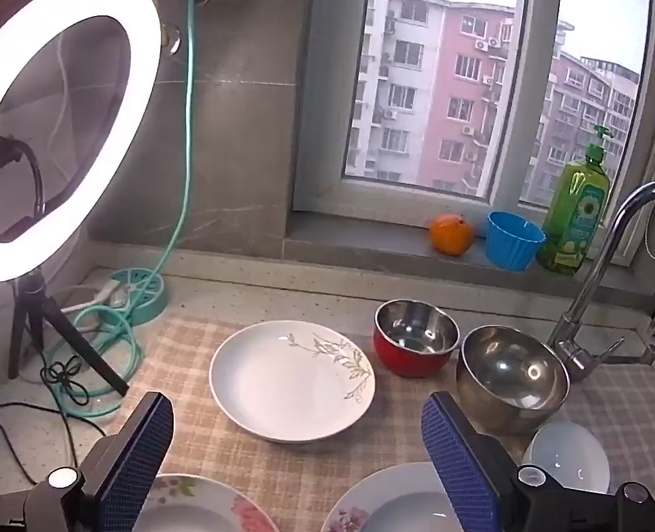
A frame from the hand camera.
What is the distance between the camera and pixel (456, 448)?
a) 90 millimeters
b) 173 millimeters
a) 90 millimeters
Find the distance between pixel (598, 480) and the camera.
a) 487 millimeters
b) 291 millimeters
b) 291 millimeters
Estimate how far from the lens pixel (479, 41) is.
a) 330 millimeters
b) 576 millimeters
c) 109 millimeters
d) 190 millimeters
b) 576 millimeters
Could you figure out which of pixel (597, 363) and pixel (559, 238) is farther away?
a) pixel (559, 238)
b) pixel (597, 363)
a) pixel (559, 238)
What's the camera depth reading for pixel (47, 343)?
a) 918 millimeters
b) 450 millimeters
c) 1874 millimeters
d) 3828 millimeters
b) 450 millimeters
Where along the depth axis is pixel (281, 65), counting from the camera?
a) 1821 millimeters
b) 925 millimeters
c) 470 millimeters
c) 470 millimeters
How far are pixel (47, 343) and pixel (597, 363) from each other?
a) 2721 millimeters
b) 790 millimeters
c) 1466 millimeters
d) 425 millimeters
b) 790 millimeters
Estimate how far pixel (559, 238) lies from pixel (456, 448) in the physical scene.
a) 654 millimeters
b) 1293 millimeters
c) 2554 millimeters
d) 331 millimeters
a) 654 millimeters
